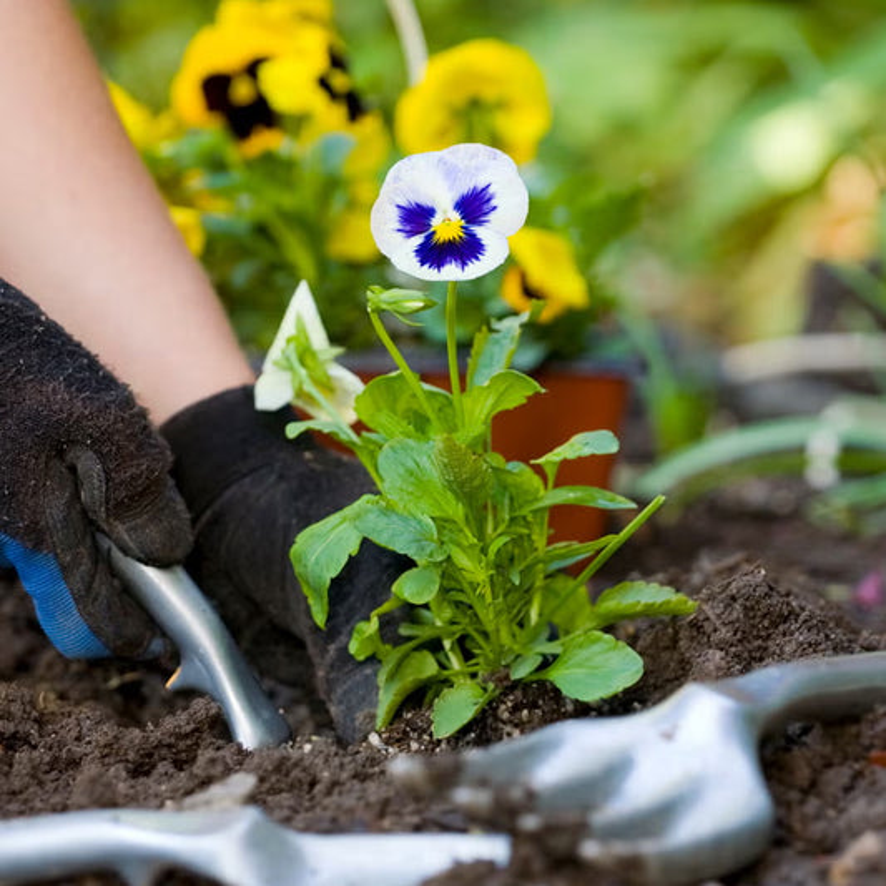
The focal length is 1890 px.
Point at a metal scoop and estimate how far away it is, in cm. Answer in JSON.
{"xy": [201, 649], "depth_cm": 74.1}
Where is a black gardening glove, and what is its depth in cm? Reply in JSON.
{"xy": [265, 527], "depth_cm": 77.5}
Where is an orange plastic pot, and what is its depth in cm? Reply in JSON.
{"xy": [546, 424], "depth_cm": 95.2}
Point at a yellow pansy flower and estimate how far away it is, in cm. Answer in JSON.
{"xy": [476, 102], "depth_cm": 93.6}
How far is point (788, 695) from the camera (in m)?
0.62
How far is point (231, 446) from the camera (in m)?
0.79
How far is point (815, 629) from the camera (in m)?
0.71
